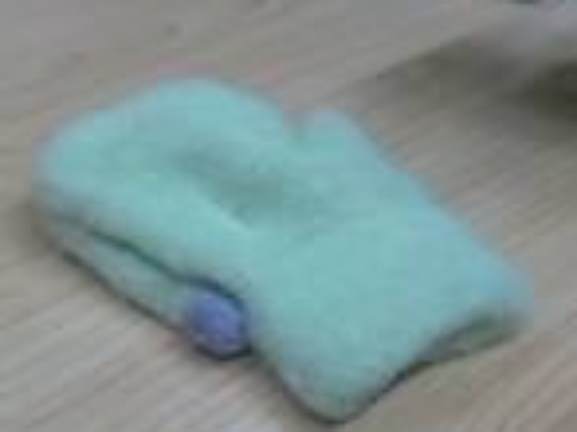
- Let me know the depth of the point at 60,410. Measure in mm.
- Roughly 169 millimeters.
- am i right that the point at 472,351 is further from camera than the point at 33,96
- nope
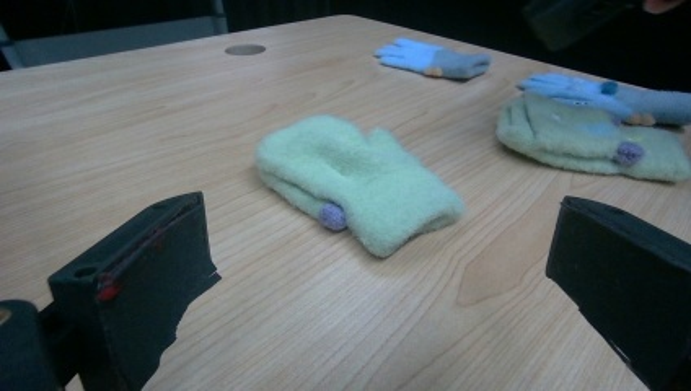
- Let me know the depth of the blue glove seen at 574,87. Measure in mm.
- Roughly 333 millimeters.
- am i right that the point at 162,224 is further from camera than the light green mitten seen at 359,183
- nope
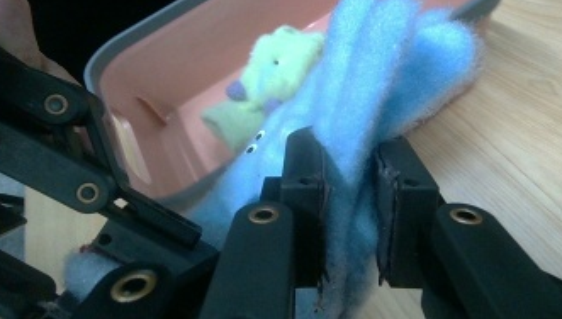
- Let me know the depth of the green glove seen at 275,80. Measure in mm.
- Roughly 270 millimeters.
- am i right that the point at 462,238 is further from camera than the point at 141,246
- nope
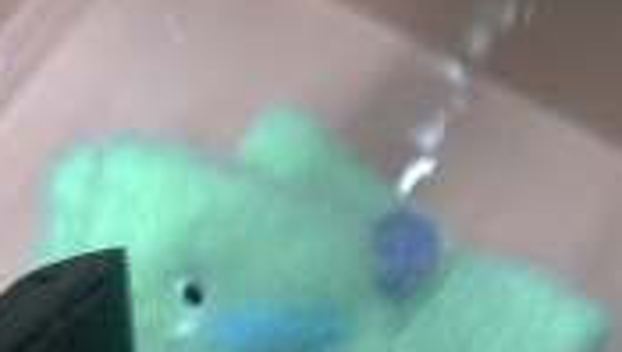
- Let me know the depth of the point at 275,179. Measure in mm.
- Roughly 161 millimeters.
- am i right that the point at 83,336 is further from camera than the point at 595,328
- nope
